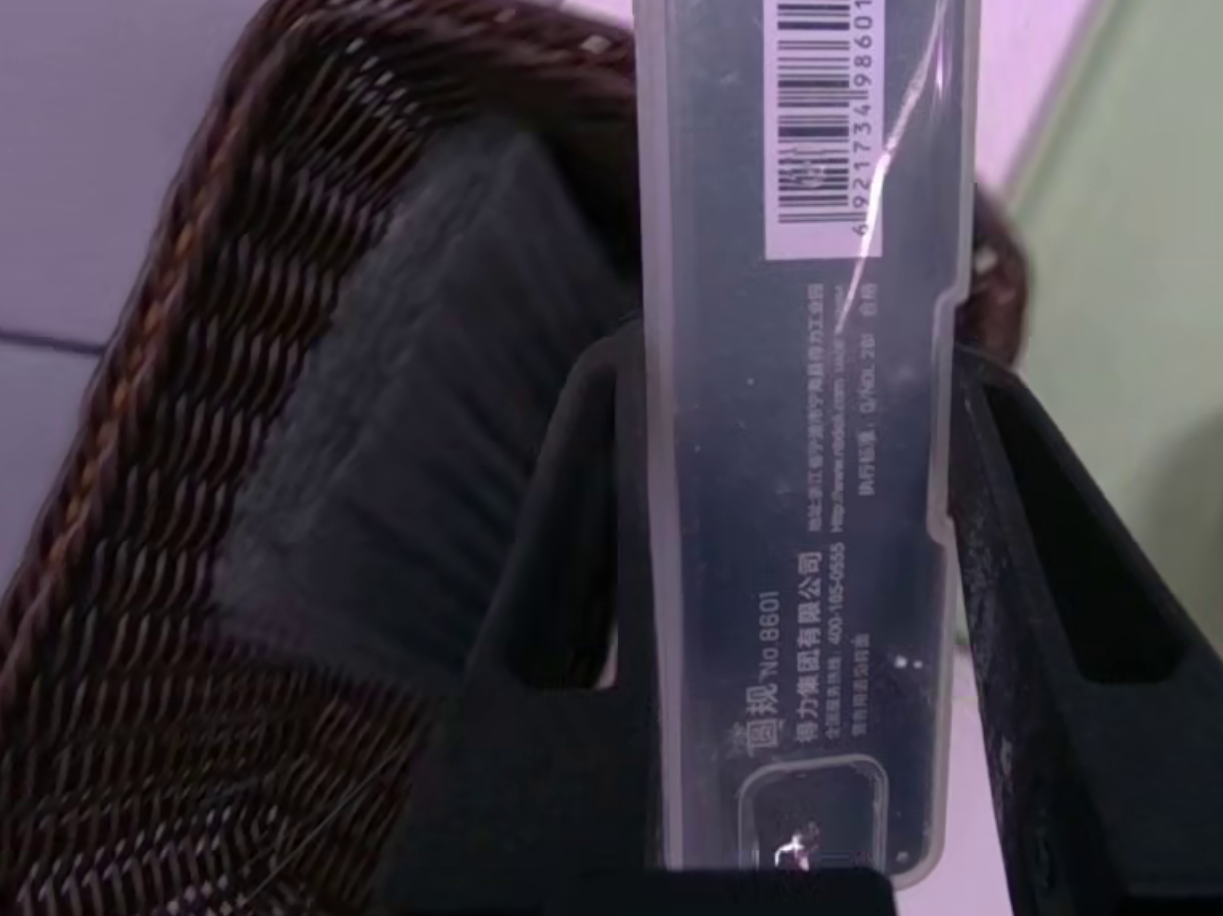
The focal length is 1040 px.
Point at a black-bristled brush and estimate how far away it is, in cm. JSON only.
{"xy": [368, 539], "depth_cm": 21.9}
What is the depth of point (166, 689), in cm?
29.8
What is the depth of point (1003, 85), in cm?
29.3
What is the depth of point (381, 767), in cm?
33.3
